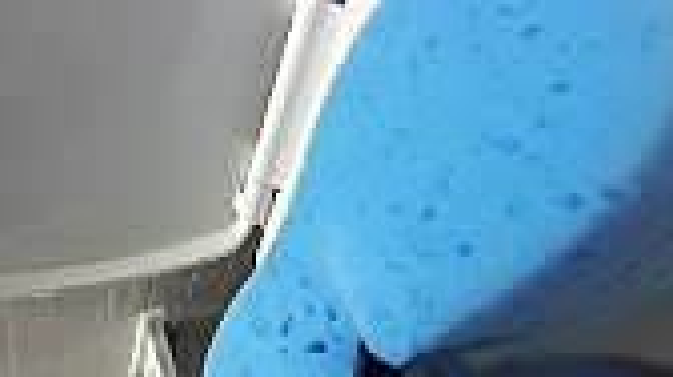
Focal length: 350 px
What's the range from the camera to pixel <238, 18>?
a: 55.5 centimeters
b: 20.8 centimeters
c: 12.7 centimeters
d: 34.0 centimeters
b
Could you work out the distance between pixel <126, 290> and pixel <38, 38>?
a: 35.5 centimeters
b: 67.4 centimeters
b
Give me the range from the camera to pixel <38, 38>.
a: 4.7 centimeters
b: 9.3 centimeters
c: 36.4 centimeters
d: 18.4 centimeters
d
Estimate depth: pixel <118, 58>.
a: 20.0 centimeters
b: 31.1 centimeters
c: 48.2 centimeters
a
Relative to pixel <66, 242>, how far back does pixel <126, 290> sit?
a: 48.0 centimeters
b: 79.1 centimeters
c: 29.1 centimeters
a
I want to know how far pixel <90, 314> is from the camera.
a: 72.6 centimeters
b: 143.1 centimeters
a
